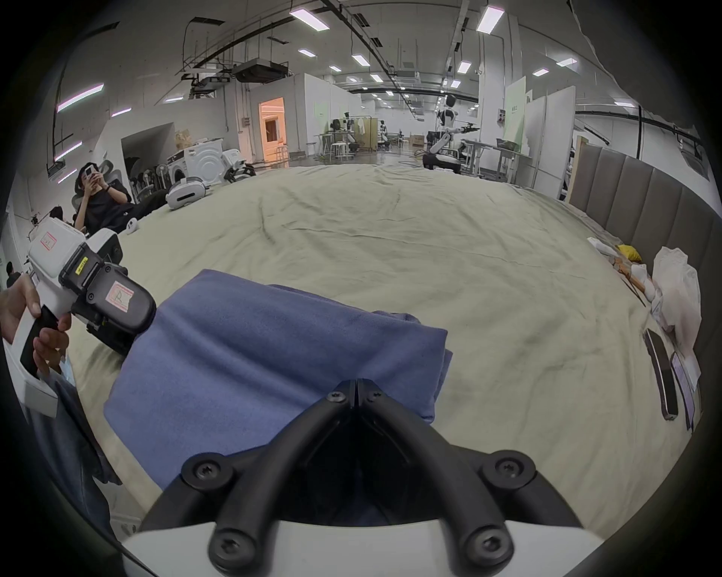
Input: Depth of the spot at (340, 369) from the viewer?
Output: Approximately 119 mm.
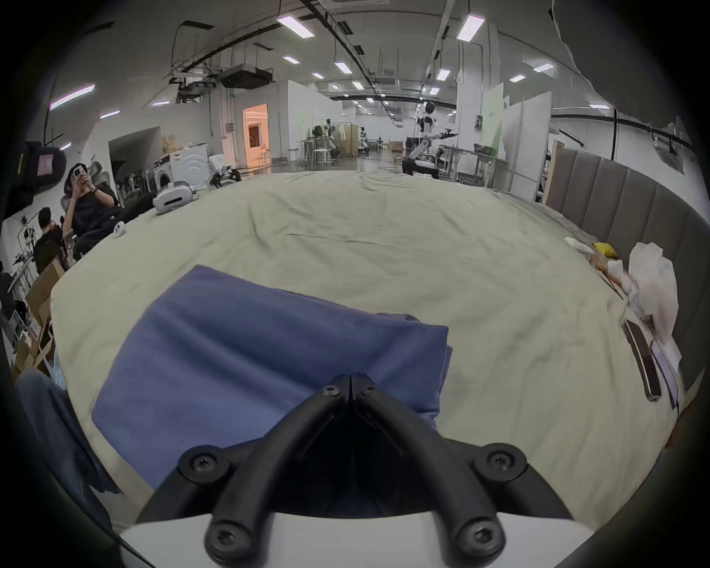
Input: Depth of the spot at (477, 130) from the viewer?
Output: Approximately 3766 mm.
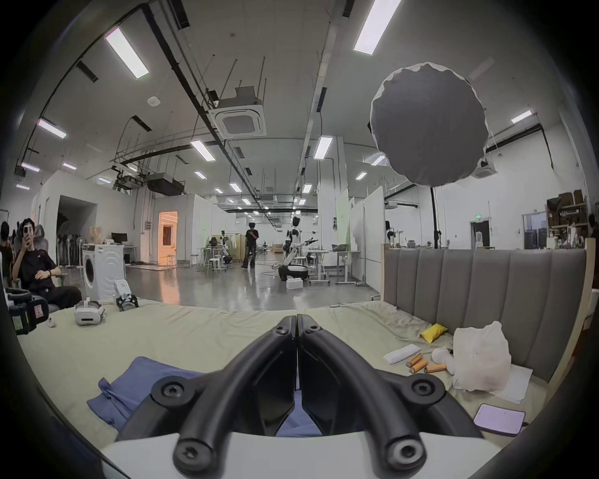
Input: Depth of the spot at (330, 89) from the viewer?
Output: Approximately 3572 mm.
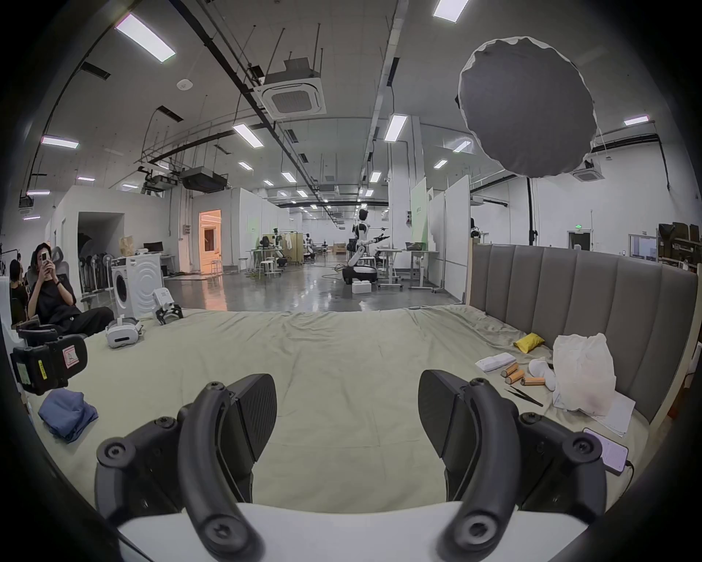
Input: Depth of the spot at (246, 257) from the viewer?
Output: Approximately 6487 mm.
